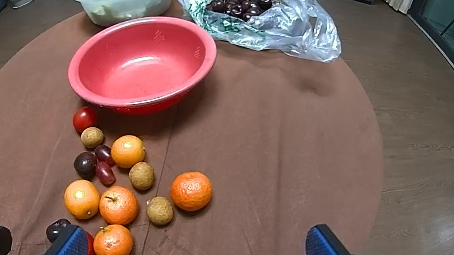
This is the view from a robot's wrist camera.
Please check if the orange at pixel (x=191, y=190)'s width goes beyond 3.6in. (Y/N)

N.

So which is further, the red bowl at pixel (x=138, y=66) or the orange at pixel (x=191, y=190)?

The red bowl.

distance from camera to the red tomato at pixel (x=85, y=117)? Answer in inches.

Around 11.9in.

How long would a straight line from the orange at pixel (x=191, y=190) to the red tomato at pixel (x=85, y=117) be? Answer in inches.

Around 6.4in.

